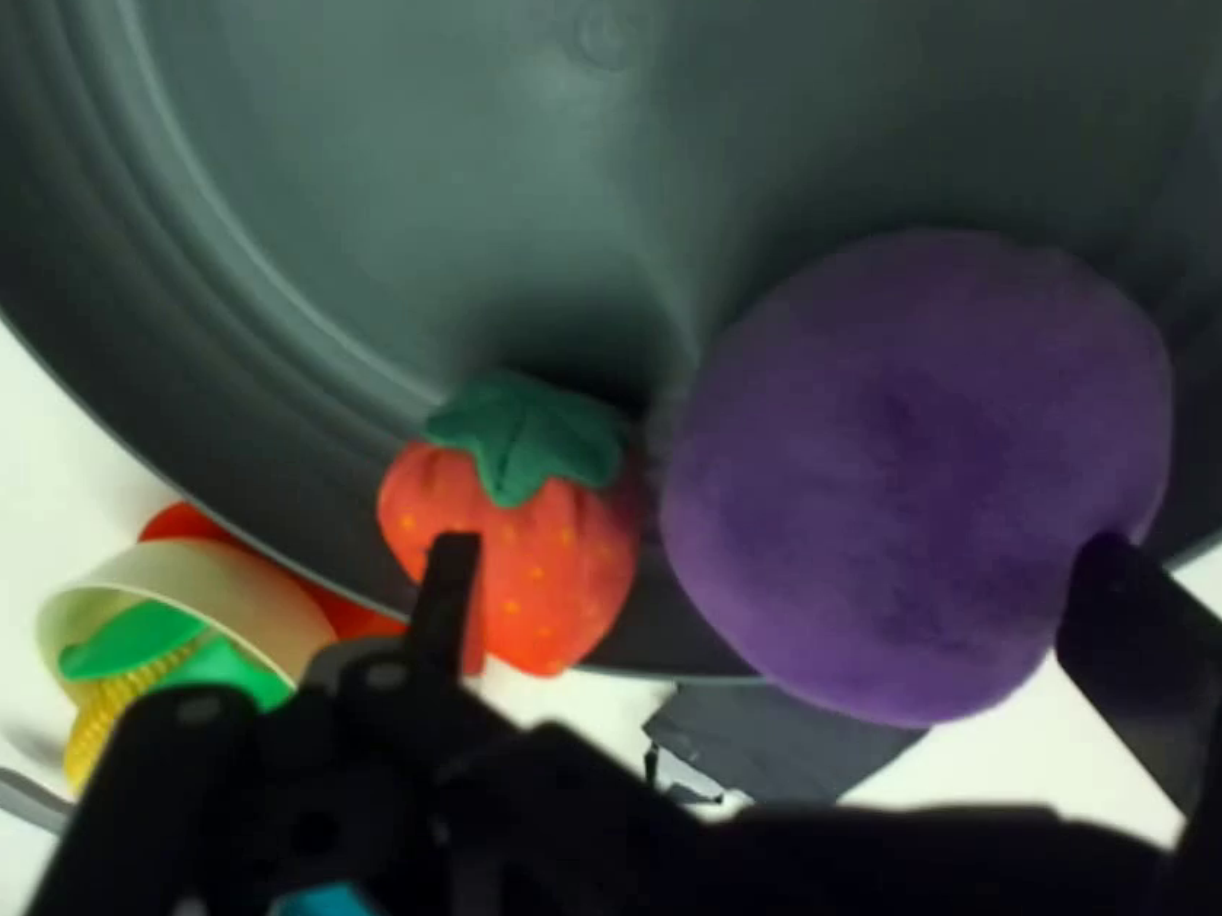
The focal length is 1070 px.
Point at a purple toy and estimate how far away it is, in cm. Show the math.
Location: (922, 440)
Opposite edges: (751, 663), (1073, 258)
Size in the image = sqrt((1073 - 751)^2 + (663 - 258)^2) = 517 px
Actual size: about 7.8 cm
Distance = focal length * actual size / size in the image = 1070 * 7.8 / 517 = 16.1 cm
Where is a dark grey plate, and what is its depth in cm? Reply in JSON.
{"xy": [340, 153], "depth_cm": 20.3}
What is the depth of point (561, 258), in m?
0.206
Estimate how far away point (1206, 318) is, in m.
0.173
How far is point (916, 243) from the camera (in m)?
0.168
